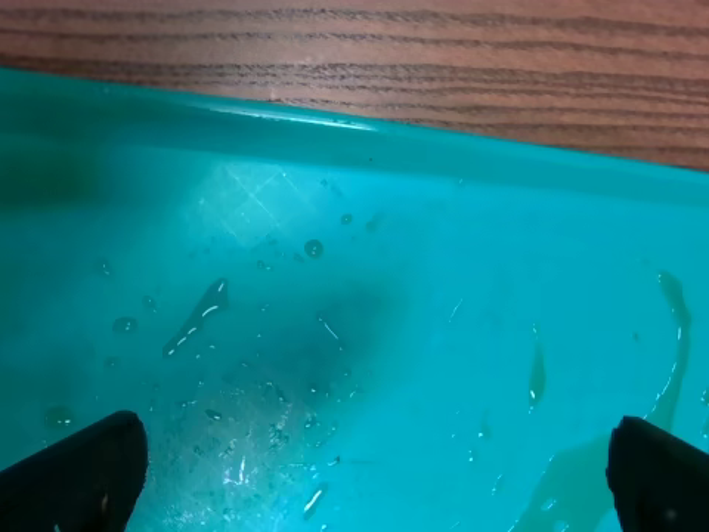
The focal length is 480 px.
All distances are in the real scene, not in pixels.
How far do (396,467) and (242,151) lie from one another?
0.461 feet

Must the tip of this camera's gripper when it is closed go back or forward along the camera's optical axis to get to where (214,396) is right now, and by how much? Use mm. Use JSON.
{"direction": "forward", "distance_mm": 75}

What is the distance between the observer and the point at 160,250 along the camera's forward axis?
155 mm

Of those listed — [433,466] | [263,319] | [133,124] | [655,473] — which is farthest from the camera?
[433,466]

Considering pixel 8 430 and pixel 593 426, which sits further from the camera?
pixel 593 426

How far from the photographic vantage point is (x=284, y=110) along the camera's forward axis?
14.5 cm

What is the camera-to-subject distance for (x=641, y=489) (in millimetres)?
82

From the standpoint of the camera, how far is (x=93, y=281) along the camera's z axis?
0.15 meters

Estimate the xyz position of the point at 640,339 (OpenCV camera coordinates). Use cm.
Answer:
(14.6, 3.7, 23.6)

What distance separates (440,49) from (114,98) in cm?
11.1

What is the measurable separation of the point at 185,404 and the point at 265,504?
5.3cm

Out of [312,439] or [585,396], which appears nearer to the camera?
[312,439]

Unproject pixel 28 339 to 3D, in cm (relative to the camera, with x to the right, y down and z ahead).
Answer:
(-9.8, 2.2, 14.8)

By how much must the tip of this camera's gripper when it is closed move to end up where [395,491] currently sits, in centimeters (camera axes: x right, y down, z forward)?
(1.4, 6.2, 10.8)

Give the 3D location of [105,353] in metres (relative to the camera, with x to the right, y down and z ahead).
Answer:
(-0.079, 0.028, 0.156)

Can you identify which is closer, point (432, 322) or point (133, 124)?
point (133, 124)

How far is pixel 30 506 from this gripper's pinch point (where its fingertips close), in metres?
0.06

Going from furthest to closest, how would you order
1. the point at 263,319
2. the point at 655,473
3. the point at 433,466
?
the point at 433,466 → the point at 263,319 → the point at 655,473

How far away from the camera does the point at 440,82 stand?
17.8 cm

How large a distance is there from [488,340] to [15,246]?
17.2cm

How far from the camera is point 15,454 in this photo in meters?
0.15

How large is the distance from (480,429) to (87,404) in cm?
15.5

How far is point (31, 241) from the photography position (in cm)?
14.3

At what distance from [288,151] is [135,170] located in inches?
1.85

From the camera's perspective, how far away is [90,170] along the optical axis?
5.69 inches

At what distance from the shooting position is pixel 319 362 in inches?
7.10

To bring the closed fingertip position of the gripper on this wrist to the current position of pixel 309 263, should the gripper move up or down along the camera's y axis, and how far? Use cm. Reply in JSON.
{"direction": "up", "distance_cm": 3.5}
